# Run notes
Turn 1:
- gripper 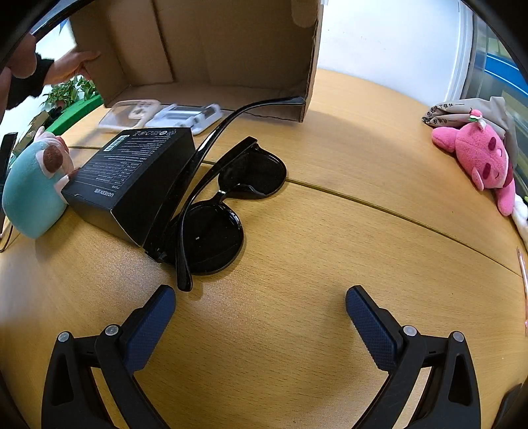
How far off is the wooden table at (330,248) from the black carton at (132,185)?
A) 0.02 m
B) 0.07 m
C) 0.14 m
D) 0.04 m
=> C)
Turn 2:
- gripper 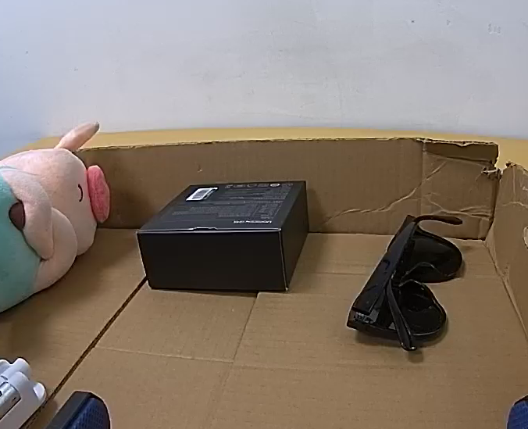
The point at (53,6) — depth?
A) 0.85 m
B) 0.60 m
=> A)
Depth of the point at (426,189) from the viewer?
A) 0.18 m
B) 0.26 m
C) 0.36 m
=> C)
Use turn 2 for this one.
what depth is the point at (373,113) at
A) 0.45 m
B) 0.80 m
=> B)
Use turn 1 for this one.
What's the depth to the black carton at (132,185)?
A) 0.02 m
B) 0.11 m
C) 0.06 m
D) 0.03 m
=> B)
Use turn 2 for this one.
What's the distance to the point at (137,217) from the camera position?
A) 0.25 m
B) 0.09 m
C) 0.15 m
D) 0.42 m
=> D)
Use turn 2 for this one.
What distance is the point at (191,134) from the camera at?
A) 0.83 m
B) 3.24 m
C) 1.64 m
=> A)
